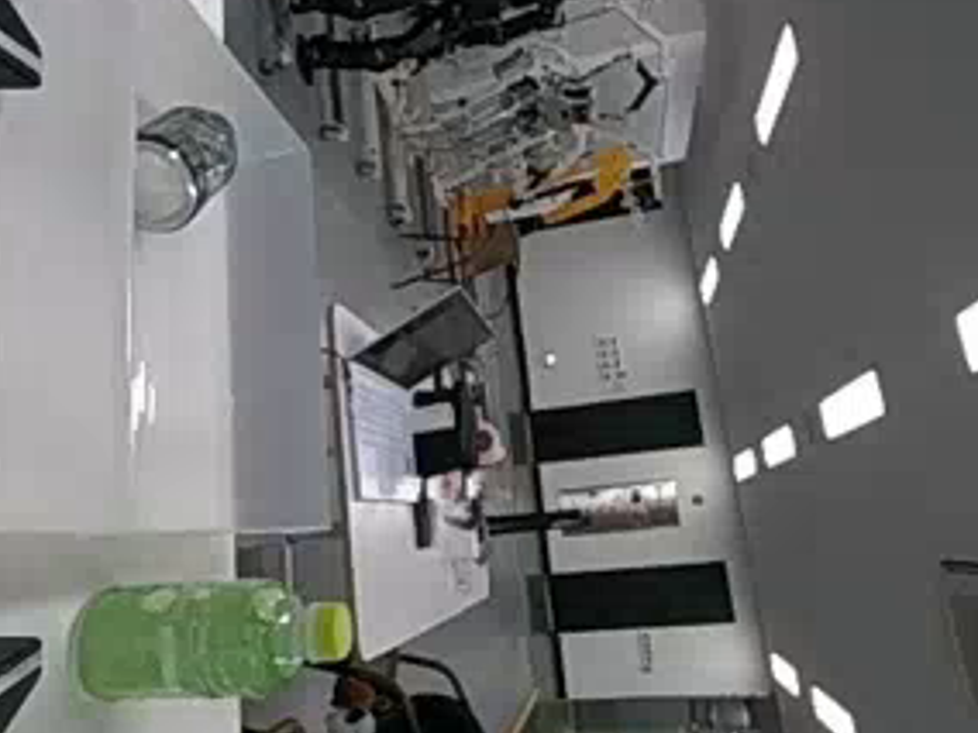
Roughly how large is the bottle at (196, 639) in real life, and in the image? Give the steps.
Real span ≈ 15.5 cm
Edge pixels: (73, 643), (352, 636)
Span in the image = √((352 − 73)² + (643 − 636)²) = 279 px
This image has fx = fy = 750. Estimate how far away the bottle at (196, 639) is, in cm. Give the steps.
Depth = focal length × real span ÷ span in the image = 750 × 15.5 ÷ 279 = 41.7 cm
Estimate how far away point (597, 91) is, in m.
4.276
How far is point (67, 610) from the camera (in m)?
0.414
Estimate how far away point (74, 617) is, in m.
0.419
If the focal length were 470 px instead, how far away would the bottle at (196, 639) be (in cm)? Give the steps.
Depth = focal length × real span ÷ span in the image = 470 × 15.5 ÷ 279 = 26.1 cm
